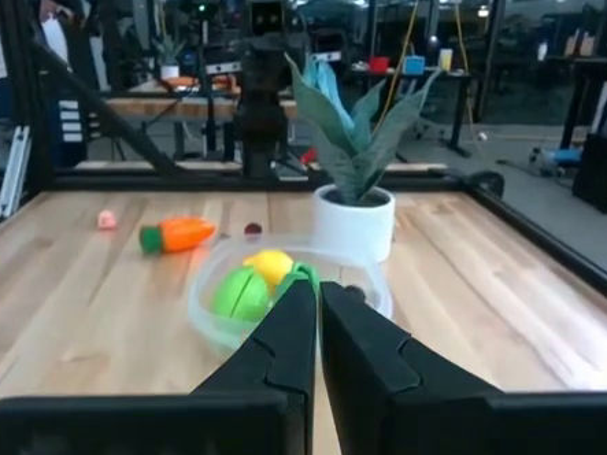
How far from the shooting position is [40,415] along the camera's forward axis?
0.034 metres

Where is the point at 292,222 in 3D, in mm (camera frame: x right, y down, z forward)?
(-17, -7, 636)

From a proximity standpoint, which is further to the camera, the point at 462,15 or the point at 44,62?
the point at 462,15

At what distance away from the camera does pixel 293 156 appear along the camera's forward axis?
0.800 metres

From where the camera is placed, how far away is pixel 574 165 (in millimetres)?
3903

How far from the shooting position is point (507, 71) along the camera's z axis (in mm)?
4580

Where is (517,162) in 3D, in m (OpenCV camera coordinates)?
(2.068, -0.632, 4.397)

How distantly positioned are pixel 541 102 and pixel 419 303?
5.078 m

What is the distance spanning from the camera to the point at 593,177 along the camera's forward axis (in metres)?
3.326

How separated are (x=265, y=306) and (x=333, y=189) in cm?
23.9

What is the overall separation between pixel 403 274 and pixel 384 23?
14.164 ft

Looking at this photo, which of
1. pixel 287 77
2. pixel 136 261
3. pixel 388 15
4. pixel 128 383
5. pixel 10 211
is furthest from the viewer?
pixel 388 15

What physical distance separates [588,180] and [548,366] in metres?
3.572

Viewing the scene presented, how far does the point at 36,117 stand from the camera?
667mm

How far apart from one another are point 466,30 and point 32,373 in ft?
15.828

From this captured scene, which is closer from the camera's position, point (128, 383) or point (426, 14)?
point (128, 383)

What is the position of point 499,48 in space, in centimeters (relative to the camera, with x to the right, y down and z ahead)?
(190.7, -174.5, 439.6)

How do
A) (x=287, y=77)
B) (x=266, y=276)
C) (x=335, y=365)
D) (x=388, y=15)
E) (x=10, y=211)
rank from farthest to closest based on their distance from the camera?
(x=388, y=15) > (x=10, y=211) > (x=287, y=77) > (x=266, y=276) > (x=335, y=365)

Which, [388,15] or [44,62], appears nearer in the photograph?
[44,62]

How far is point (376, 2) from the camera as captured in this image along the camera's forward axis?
13.747ft

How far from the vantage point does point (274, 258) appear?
44.1 cm

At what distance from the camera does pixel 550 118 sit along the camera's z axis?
15.803ft

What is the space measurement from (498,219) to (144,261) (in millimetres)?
509
